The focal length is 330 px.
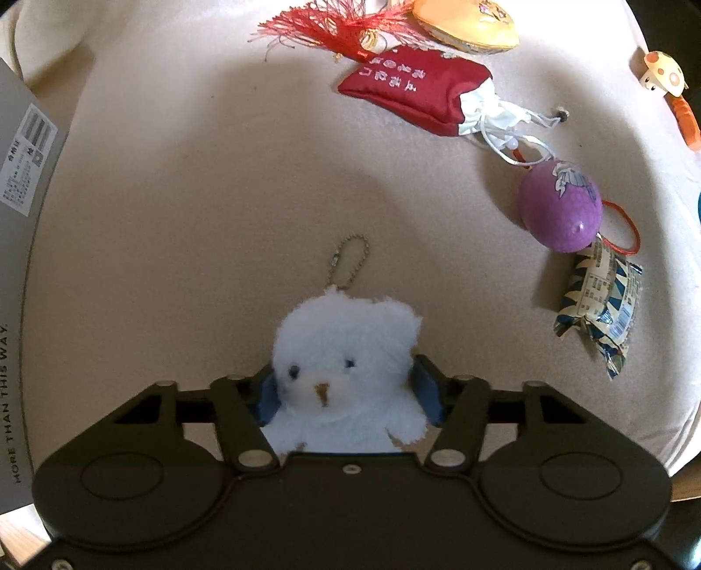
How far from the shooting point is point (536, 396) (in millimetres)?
80

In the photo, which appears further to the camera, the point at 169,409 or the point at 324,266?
the point at 324,266

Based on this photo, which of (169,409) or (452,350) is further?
(452,350)

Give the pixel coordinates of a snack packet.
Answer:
[600,302]

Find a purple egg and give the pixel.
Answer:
(560, 205)

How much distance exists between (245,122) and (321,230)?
0.093 meters

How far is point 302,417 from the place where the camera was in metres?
0.123

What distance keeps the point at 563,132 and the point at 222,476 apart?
0.797ft

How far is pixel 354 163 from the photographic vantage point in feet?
0.528

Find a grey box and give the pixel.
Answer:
[22,175]

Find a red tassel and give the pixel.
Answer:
(324,31)

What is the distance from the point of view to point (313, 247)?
0.156 meters

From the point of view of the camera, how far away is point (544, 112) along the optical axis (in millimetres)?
165

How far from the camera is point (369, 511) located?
0.155 feet

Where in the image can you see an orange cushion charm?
(469,22)

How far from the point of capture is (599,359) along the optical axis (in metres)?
0.136

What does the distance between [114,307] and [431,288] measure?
185mm

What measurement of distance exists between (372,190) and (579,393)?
0.152 m

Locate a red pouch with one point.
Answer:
(412,91)

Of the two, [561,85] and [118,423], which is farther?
[561,85]

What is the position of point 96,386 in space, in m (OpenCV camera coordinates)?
(-0.168, 0.059, 0.154)

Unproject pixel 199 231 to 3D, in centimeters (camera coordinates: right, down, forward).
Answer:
(-8.5, -3.5, 16.2)

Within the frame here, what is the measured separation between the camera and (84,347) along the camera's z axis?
0.159m
